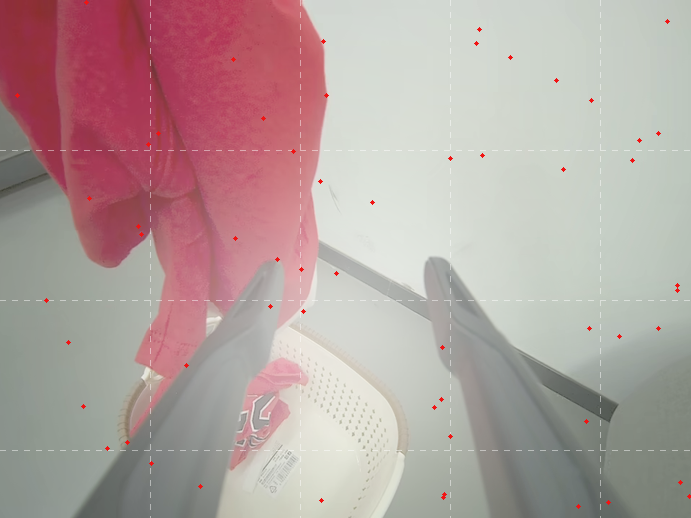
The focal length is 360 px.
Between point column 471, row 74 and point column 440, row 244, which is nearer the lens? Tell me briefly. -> Going with point column 471, row 74.
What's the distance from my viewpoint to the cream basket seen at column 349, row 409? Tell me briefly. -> Close to 491 millimetres.
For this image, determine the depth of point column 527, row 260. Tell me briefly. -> I'd estimate 520 millimetres.
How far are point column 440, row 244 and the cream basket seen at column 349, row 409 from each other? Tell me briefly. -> The distance is about 299 millimetres.
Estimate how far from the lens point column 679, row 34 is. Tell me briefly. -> Its depth is about 310 millimetres.
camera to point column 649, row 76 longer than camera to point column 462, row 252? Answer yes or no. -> No.
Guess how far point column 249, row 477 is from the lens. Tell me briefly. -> Close to 470 millimetres.
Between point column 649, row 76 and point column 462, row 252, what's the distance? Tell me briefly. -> It comes to 312 millimetres.
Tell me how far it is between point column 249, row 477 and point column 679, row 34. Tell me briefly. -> Straight line: 682 millimetres.
